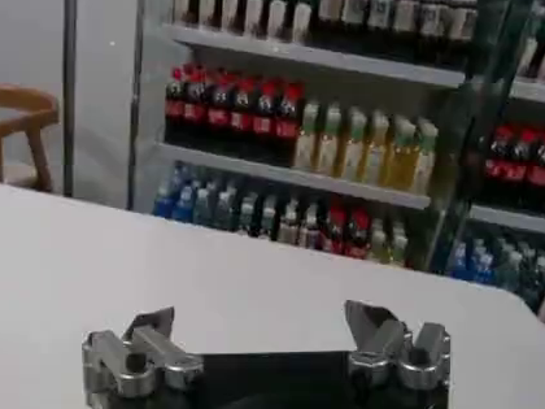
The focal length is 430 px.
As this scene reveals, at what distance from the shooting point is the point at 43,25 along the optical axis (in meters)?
1.90

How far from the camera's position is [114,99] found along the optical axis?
6.395ft

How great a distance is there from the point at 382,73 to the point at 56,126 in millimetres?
1566

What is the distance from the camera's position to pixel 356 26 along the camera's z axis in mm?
1242

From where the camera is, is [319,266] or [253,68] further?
[253,68]

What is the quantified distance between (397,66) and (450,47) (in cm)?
15.9

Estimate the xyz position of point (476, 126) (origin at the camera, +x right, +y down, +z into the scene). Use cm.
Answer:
(52.7, -20.0, 114.3)

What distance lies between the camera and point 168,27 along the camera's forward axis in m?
1.26

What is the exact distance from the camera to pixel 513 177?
1.27m

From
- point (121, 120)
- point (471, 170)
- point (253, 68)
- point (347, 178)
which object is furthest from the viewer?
point (121, 120)

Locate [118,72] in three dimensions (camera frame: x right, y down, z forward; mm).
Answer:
(-689, -589, 1910)

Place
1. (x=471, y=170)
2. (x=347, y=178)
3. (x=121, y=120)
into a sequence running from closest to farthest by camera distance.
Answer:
1. (x=471, y=170)
2. (x=347, y=178)
3. (x=121, y=120)

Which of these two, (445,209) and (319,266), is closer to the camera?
(319,266)

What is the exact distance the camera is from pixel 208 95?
4.420 ft

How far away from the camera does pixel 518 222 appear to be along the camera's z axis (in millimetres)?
1271

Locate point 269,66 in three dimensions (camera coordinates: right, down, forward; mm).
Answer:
(-15, -494, 1574)

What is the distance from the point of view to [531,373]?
456 millimetres

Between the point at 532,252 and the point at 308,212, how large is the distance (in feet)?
2.37

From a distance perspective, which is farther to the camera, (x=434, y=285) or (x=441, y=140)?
(x=441, y=140)

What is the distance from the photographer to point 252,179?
1572mm

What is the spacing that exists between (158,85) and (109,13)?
361mm

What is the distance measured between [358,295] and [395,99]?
118.2 centimetres

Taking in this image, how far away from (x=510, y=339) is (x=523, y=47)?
2.775 ft
